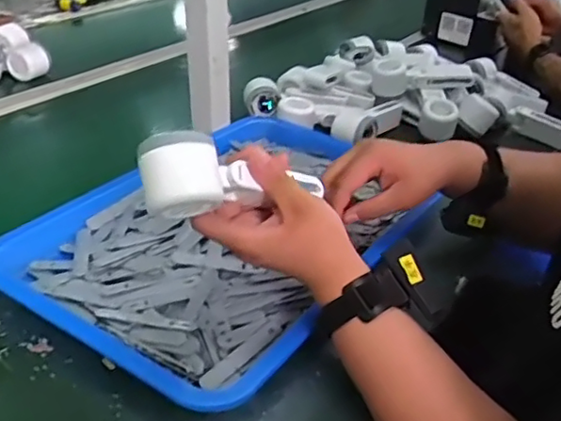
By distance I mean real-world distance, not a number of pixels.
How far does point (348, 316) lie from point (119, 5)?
4.297 feet

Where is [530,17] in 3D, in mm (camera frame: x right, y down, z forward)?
(526, -407, 1252)

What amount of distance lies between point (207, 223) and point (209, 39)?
1.235ft

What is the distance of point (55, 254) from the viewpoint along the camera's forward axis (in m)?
0.668

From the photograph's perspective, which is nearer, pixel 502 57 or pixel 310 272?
pixel 310 272

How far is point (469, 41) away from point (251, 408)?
1194mm

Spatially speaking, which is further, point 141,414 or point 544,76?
point 544,76

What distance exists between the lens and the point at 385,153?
0.612 meters

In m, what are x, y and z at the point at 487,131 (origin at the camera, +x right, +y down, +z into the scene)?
(0.347, -0.133, 1.004)

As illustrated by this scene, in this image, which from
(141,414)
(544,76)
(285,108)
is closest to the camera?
(141,414)

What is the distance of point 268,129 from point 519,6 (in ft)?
2.354

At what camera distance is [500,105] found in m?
1.035

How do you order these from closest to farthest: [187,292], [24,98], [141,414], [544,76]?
[141,414], [187,292], [24,98], [544,76]

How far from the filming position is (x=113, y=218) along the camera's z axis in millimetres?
705

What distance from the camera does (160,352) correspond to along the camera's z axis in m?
0.532

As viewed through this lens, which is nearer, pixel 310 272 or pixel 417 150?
pixel 310 272

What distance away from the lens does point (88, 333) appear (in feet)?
1.767

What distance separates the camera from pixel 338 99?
1.019 m

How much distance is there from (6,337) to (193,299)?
6.81 inches

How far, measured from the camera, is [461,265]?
27.15 inches

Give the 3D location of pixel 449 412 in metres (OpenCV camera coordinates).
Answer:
(0.129, 0.155, 0.458)

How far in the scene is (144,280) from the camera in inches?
23.87

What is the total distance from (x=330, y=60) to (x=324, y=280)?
0.698 meters
